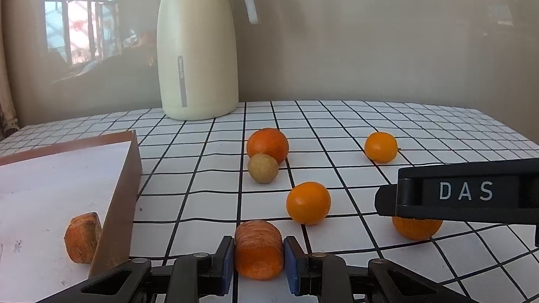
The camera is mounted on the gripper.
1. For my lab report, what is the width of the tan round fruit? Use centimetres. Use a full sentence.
The true width of the tan round fruit is 2.7 centimetres.
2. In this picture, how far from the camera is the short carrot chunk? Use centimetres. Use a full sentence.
Looking through the camera, the short carrot chunk is about 13.5 centimetres away.
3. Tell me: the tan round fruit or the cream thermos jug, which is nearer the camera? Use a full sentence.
Between the cream thermos jug and the tan round fruit, the nearer to the camera turns out to be the tan round fruit.
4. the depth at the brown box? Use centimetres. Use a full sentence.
By my estimate, the brown box is 16.7 centimetres from the camera.
